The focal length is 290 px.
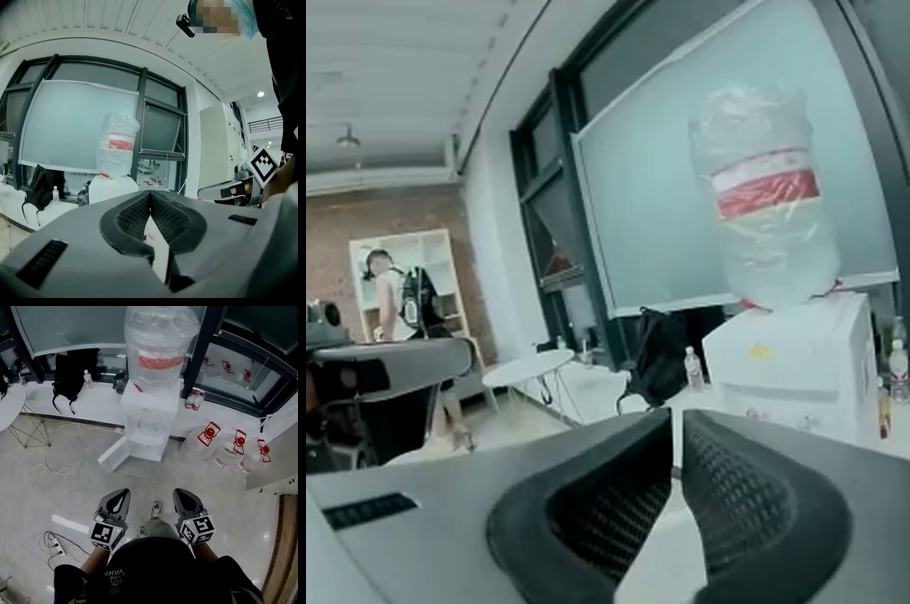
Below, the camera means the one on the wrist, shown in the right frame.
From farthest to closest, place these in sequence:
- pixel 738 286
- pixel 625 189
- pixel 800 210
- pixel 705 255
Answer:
pixel 625 189 > pixel 705 255 > pixel 738 286 > pixel 800 210

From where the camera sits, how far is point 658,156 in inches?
56.78

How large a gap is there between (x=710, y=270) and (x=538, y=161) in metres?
2.24

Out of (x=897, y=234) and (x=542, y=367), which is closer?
(x=897, y=234)

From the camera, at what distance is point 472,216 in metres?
3.45

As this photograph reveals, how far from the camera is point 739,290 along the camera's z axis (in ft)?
1.91

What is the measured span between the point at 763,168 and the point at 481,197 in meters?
3.18

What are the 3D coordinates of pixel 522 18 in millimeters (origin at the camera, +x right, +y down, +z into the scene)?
(-720, -1928, 1529)

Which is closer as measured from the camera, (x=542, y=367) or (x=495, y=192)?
(x=542, y=367)

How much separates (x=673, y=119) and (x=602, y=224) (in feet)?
2.87

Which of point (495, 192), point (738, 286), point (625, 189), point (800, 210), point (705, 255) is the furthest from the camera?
point (495, 192)

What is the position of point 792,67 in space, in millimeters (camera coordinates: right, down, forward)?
(675, -910, 762)

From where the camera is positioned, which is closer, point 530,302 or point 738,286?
point 738,286

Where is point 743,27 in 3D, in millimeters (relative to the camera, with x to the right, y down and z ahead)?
(532, -1190, 850)

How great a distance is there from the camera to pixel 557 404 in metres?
2.39

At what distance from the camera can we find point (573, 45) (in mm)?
1735

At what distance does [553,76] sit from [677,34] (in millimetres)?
1192

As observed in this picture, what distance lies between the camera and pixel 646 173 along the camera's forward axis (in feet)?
5.05

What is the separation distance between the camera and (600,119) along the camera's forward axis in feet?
5.79

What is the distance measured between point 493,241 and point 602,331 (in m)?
1.58

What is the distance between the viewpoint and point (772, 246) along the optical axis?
1.604ft

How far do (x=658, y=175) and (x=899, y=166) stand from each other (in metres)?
1.15

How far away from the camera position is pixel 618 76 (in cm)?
161.8
